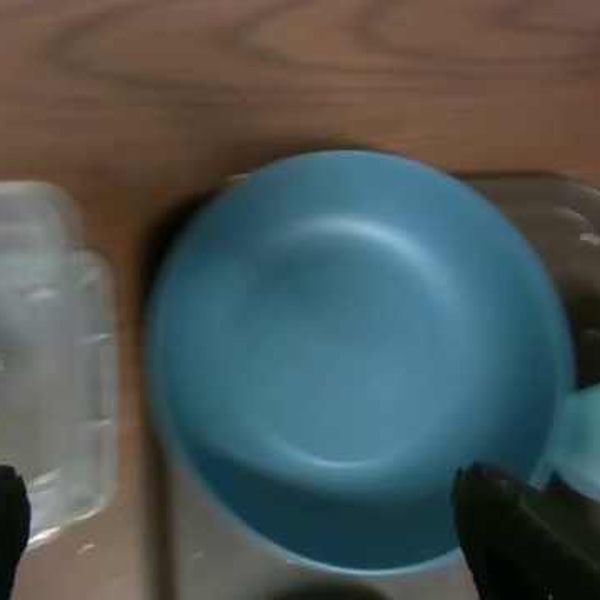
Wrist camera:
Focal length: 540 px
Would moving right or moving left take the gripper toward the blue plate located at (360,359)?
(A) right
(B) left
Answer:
(A)
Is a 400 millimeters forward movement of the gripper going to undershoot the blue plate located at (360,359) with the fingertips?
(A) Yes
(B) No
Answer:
(B)
